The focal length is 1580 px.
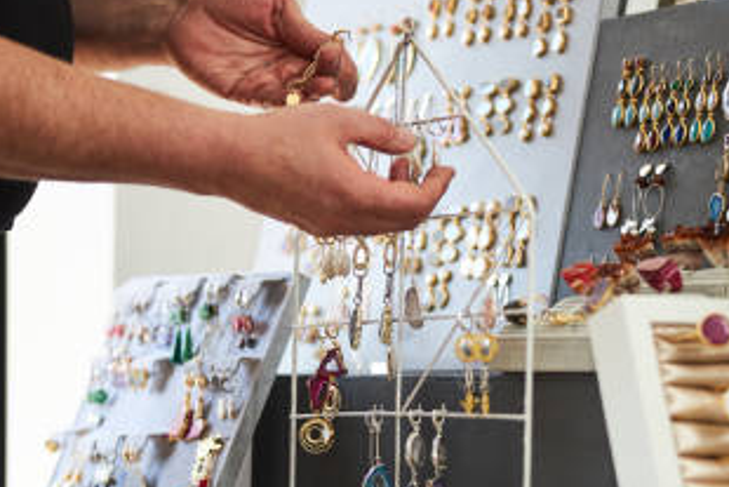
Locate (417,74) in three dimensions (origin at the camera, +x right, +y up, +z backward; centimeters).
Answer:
(7, 21, -198)

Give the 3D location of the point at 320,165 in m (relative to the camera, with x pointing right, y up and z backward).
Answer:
(-0.03, 0.05, -1.13)

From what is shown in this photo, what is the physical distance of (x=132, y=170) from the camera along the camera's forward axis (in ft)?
3.62

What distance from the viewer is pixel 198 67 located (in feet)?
5.07

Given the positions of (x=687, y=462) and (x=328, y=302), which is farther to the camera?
(x=328, y=302)

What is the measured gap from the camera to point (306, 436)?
163 centimetres

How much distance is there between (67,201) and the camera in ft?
9.22

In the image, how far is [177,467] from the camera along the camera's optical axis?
1.72m

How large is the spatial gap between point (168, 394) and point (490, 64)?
21.3 inches

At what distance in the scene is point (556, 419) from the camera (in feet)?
4.47

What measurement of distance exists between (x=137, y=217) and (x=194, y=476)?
3.49ft

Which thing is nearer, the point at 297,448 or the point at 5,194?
the point at 5,194

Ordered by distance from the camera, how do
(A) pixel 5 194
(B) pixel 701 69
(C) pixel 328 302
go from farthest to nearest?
(C) pixel 328 302 → (B) pixel 701 69 → (A) pixel 5 194

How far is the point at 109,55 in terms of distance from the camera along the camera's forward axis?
63.4 inches

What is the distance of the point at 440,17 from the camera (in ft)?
6.57

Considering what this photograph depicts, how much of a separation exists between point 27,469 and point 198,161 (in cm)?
197

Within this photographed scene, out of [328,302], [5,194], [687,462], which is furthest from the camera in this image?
[328,302]

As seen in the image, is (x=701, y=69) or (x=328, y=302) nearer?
(x=701, y=69)

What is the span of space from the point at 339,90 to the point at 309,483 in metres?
0.42

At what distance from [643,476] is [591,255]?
586 mm

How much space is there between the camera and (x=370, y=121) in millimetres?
1194

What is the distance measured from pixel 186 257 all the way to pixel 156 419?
0.96 metres

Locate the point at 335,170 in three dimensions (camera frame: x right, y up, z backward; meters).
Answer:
(-0.02, 0.05, -1.13)
